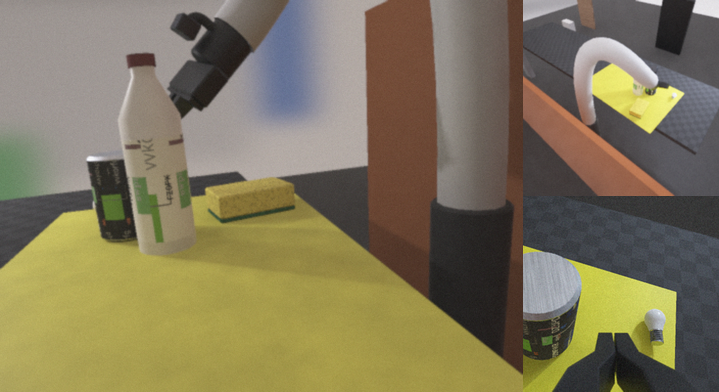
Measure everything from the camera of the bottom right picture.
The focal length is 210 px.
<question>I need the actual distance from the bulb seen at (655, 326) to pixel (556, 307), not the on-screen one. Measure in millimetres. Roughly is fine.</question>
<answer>About 156 mm</answer>
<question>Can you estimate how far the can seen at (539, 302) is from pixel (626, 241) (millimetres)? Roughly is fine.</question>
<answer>About 278 mm</answer>
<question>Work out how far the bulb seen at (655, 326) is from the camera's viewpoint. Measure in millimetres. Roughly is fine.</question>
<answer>About 277 mm</answer>
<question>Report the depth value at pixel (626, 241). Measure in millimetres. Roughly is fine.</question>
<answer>About 400 mm</answer>
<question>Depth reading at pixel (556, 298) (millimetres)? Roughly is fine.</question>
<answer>About 161 mm</answer>
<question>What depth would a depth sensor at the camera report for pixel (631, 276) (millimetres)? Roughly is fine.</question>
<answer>About 351 mm</answer>
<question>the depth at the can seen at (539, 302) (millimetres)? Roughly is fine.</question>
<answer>About 155 mm</answer>
